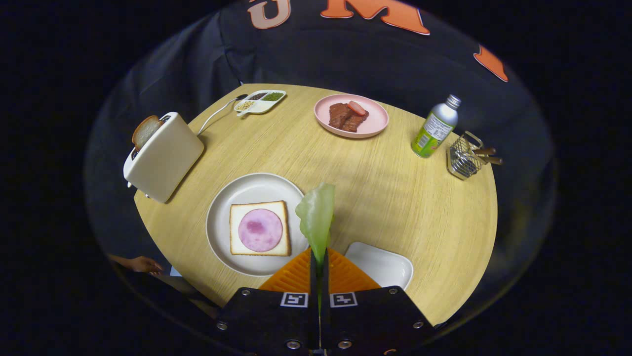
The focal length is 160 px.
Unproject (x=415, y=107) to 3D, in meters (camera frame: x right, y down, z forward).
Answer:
(0.337, -0.309, 0.432)

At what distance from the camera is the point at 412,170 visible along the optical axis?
306 millimetres

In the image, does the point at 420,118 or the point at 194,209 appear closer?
the point at 194,209

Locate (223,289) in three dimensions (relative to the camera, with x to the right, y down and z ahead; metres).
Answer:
(-0.180, 0.224, 0.196)

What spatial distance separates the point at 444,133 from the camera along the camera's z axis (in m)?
0.228

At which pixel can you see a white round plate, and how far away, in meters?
[247,190], 0.281 meters

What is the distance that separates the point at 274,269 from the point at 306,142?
300mm

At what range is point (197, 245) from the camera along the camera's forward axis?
237mm

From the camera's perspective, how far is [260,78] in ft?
2.391

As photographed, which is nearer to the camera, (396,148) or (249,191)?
(249,191)

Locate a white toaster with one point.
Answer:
[163,158]

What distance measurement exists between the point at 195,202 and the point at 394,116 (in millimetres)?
581

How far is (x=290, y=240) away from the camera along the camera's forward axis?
0.239 meters

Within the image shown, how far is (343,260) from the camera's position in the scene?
11.7 cm

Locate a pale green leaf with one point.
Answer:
(316, 217)

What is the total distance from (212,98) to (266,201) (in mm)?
1001

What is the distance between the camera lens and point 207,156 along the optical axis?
0.351 m

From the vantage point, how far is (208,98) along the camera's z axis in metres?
0.703

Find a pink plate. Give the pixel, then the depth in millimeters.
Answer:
[375, 121], 374 millimeters

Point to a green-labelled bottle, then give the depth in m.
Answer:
(435, 128), 0.232 m

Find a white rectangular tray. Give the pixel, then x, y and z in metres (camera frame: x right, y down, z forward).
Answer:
[382, 264], at (0.101, 0.147, 0.217)

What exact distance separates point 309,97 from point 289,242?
0.496 metres
